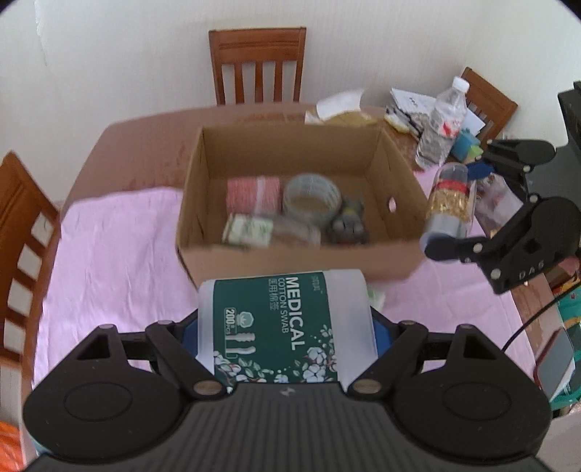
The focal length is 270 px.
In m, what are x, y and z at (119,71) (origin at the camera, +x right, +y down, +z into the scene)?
(-0.727, -0.742, 0.818)

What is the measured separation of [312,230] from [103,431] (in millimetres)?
310

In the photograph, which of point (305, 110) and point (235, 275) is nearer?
point (235, 275)

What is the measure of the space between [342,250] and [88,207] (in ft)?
1.455

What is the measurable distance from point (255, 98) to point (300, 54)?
27.6 cm

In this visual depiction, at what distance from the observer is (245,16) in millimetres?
773

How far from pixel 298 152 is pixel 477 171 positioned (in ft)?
0.912

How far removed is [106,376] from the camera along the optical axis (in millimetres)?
56

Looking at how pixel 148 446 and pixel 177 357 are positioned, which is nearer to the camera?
pixel 148 446

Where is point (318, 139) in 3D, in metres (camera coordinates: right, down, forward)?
(0.047, -0.163, 0.398)

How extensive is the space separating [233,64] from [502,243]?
43.84 inches

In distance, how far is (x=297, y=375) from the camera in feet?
0.338

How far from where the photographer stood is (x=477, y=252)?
0.501 feet

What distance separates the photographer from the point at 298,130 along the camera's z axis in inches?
15.08

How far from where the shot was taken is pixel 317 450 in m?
0.040

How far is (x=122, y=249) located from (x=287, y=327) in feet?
1.122

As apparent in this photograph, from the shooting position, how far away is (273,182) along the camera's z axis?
39.6cm

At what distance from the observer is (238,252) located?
245mm

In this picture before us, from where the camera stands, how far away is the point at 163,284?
32.7 cm

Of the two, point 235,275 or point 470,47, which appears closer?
point 235,275

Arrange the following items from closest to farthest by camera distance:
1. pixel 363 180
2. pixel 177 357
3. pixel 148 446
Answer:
1. pixel 148 446
2. pixel 177 357
3. pixel 363 180

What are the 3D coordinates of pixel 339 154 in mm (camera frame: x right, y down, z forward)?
(85, -148, 428)

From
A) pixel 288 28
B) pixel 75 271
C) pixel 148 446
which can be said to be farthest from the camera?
pixel 288 28
